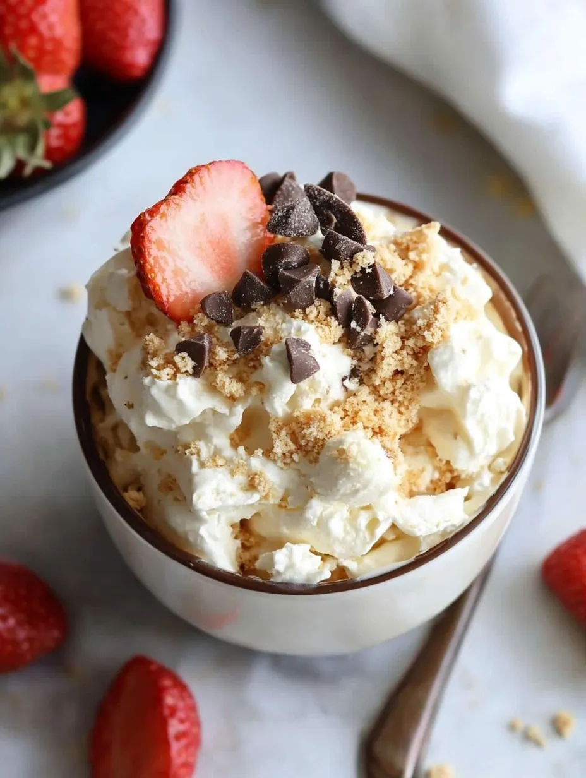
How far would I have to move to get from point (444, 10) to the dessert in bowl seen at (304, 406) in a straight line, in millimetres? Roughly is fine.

172 mm

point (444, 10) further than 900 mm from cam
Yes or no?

no

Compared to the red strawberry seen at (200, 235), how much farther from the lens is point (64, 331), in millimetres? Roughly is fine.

100 mm

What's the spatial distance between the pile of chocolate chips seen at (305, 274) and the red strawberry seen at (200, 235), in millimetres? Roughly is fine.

25 mm

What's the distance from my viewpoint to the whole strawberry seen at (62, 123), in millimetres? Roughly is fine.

411 mm

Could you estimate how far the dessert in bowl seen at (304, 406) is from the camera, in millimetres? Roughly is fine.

299 mm

